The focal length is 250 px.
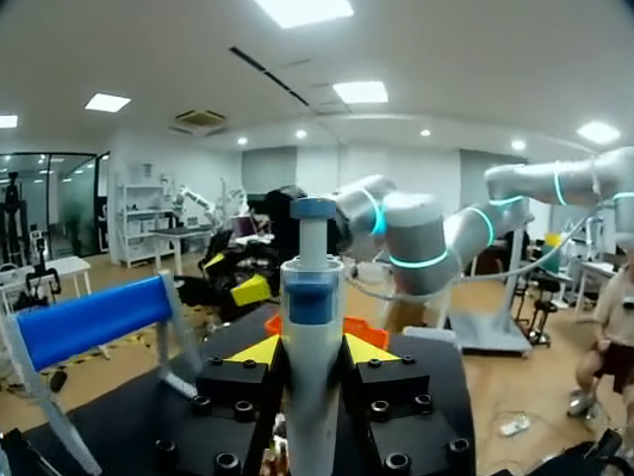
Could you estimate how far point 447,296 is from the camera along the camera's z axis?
1.754m

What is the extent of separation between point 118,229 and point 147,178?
1111mm

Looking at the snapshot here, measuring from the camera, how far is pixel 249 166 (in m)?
6.218

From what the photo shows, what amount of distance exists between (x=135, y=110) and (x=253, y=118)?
6.718 feet

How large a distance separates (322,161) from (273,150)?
1.315 meters

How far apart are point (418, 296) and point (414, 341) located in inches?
14.56

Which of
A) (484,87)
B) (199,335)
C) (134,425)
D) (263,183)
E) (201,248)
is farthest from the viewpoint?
(263,183)

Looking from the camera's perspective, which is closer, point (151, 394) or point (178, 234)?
point (151, 394)

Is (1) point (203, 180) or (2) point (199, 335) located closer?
(2) point (199, 335)

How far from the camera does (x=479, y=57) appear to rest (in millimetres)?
1538

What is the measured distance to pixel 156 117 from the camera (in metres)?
3.205

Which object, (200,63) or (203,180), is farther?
(203,180)

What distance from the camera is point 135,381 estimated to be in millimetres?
386

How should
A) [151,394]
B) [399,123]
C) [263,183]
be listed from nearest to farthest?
1. [151,394]
2. [399,123]
3. [263,183]

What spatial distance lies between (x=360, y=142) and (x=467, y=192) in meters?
2.545

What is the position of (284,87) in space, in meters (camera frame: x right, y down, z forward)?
(-0.398, -1.885, 2.754)

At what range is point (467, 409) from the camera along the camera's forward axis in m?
0.370

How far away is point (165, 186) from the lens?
14.197 ft

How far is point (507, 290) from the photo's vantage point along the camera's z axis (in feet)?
6.156

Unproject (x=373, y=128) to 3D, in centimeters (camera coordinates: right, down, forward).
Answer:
(100.3, -193.1, 409.0)

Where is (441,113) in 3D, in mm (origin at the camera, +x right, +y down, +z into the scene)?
(1904, -1891, 3189)

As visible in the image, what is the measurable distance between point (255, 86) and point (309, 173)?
10.245 feet

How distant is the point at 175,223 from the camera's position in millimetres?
4594
